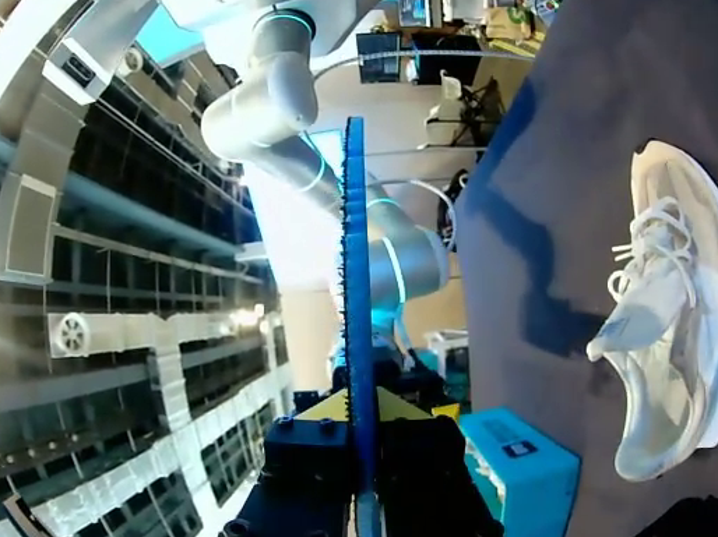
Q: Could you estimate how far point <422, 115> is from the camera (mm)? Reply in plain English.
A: The estimated depth of point <422, 115> from the camera is 2224 millimeters.
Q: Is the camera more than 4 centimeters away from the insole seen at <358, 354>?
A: Yes
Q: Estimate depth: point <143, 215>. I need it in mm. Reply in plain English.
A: Point <143, 215> is at a depth of 4038 millimeters.
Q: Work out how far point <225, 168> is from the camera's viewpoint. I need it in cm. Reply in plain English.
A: Measured from the camera, point <225, 168> is 636.6 centimeters away.
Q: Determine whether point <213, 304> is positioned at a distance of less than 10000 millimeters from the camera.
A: Yes
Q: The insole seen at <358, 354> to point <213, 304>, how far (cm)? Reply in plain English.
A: The distance from the insole seen at <358, 354> to point <213, 304> is 656.3 centimeters.
